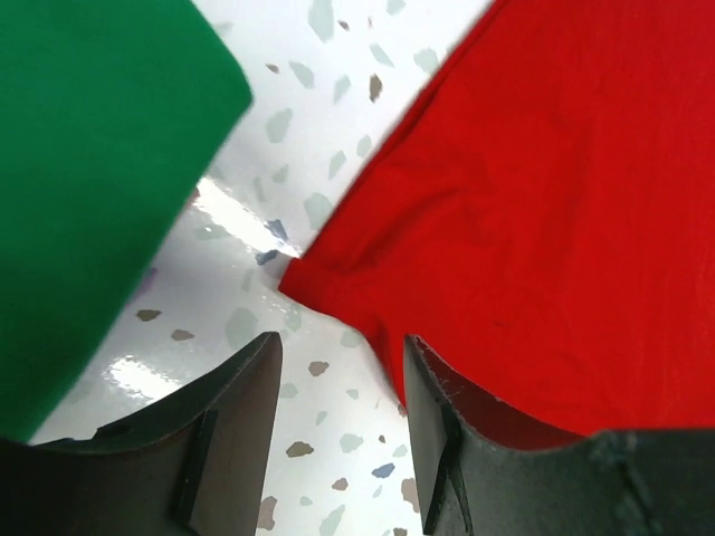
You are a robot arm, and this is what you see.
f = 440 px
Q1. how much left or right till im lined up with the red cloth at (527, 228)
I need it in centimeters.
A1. right: 11.6 centimeters

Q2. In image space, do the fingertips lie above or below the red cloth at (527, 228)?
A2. below

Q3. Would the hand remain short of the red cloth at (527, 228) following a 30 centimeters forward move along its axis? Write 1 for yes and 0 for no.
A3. 0

